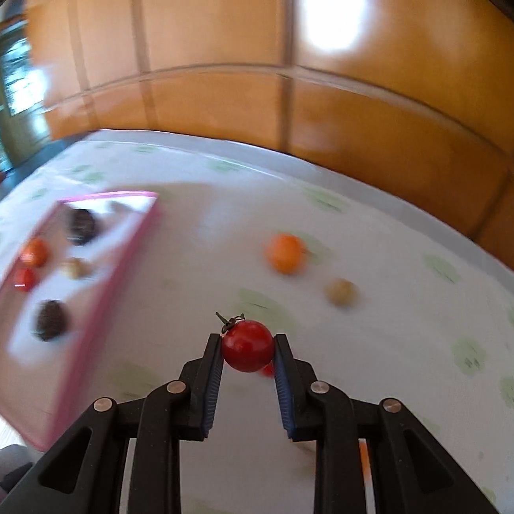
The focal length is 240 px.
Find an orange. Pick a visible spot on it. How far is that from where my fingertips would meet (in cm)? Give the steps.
Where the fingertips would meet: pixel (249, 343), depth ~ 12.9 cm
Orange: pixel (286, 250), depth ~ 22.4 cm
Ahead = object depth - fingertip depth = 22.4 - 12.9 = 9.5 cm
Right of the fingertips ~ 3.5 cm
Down from the fingertips ~ -6.0 cm
Distance = sqrt(ahead**2 + right**2 + down**2) = sqrt(9.5**2 + 3.5**2 + (-6.0)**2) = 11.8 cm
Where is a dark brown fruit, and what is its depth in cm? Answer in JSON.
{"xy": [51, 325], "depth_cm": 17.0}
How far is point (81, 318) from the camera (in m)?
0.200
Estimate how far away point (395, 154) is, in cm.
29.2
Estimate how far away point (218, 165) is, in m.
0.364
